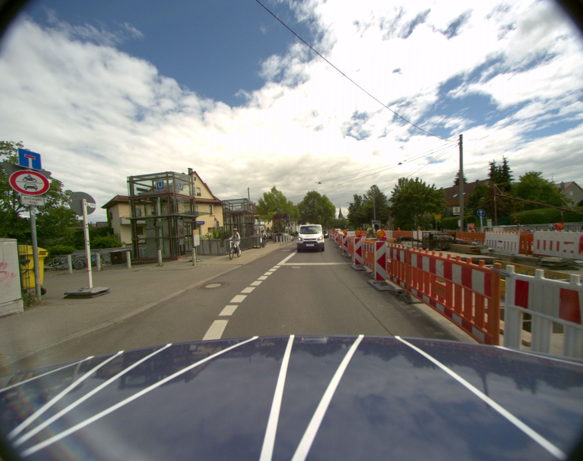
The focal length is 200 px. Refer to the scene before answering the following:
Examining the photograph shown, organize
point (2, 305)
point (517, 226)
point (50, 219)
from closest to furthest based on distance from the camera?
point (2, 305) → point (50, 219) → point (517, 226)

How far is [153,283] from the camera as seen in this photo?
699 cm

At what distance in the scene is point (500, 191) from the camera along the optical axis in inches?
920

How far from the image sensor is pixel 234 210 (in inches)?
880

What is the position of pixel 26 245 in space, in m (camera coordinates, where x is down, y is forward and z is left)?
(0.84, 13.46, 17.53)

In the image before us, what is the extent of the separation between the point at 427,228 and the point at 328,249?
29.8m

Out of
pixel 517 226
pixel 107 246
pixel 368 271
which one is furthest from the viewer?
pixel 107 246

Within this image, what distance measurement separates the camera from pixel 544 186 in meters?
41.1

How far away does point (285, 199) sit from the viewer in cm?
4323

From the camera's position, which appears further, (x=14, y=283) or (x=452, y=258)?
(x=452, y=258)

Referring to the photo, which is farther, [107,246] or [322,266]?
[107,246]

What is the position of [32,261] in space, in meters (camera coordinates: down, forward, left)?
(0.79, 5.64, 7.15)

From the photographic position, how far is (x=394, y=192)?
149ft

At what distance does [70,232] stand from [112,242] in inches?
444

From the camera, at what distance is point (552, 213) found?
20689mm

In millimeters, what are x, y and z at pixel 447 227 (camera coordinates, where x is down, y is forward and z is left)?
(-802, 29156, -21972)

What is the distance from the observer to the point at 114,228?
99.2ft

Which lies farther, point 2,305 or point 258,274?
point 258,274

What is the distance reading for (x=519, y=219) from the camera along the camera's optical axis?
21.1m

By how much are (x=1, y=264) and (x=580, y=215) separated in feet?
124

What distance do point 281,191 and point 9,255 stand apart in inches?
1650

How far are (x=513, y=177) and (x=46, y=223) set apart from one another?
46516 mm

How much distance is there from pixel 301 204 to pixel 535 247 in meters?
44.7
